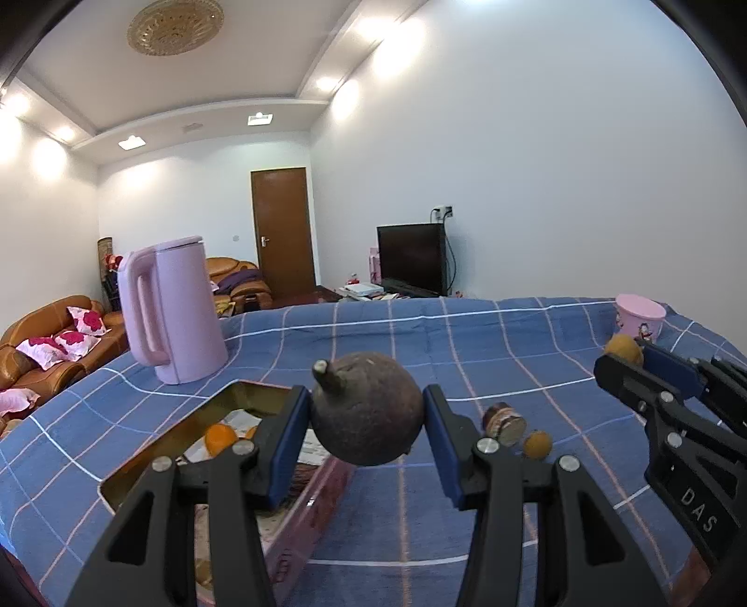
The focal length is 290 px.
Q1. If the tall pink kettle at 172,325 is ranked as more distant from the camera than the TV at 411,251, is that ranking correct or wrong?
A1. Wrong

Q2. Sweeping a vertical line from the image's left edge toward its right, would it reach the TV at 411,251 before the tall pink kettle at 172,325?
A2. No

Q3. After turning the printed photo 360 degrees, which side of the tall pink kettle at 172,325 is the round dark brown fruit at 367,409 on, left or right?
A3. Right

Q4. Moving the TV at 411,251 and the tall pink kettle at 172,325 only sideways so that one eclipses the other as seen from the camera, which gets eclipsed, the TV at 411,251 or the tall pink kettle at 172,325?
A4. The TV

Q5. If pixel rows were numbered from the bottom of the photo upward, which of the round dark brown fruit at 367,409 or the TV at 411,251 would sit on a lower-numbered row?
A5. The round dark brown fruit

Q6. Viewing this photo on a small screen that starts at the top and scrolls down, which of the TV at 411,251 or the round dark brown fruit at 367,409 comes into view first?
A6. The TV

